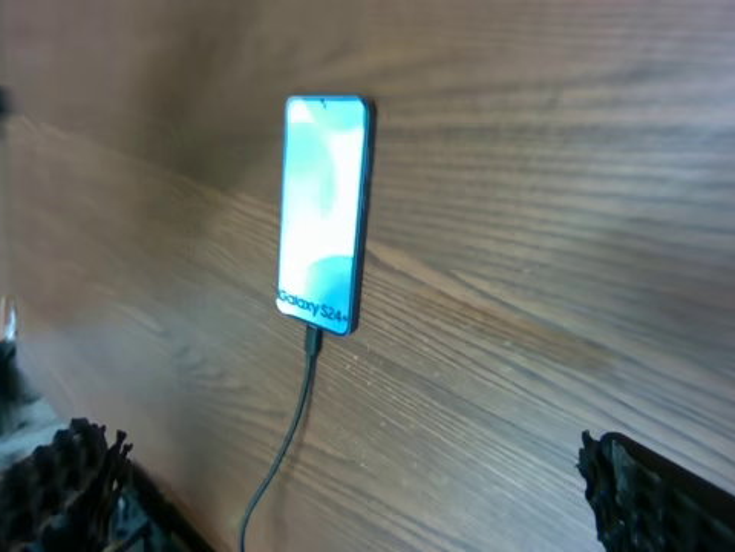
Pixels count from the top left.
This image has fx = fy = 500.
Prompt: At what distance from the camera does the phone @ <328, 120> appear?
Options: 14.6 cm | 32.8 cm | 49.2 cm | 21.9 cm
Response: 32.8 cm

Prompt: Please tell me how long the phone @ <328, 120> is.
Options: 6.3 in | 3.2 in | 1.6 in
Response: 6.3 in

